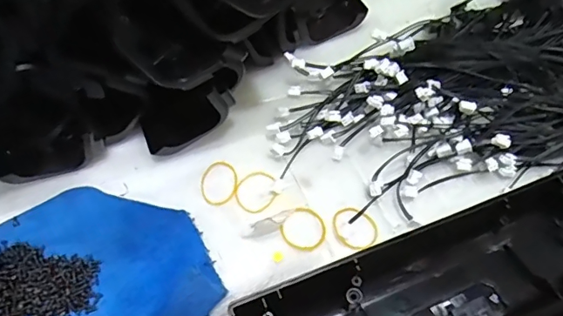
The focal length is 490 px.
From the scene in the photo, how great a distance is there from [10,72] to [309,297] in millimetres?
228

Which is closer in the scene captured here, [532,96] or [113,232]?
[113,232]

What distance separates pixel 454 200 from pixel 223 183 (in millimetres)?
157

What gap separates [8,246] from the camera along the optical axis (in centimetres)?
30.3

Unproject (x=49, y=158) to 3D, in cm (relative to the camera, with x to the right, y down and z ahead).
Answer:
(-16.5, 0.1, 35.0)

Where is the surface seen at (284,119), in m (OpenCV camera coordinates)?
(0.002, -0.028, 0.361)

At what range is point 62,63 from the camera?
28.5cm

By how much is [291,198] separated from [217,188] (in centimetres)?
5.0

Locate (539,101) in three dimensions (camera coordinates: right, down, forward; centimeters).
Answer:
(18.9, -4.2, 36.1)

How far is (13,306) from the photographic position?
28.3 cm

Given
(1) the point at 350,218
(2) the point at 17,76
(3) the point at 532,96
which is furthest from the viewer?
(3) the point at 532,96

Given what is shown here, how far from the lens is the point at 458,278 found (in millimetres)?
306

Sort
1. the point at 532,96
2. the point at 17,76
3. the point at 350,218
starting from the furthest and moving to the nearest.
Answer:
1. the point at 532,96
2. the point at 350,218
3. the point at 17,76

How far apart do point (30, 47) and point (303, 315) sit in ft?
0.757

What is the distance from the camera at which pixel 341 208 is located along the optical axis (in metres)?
0.331

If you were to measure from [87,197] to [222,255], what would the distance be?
0.095 meters

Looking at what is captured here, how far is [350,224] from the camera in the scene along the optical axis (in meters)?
0.320

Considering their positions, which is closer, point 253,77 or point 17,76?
point 17,76

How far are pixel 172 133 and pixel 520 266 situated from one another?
9.36 inches

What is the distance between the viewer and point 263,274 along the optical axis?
0.307m

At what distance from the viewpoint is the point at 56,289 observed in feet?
0.943

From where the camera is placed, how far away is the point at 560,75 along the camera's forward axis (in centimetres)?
37.4

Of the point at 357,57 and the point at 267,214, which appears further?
the point at 357,57
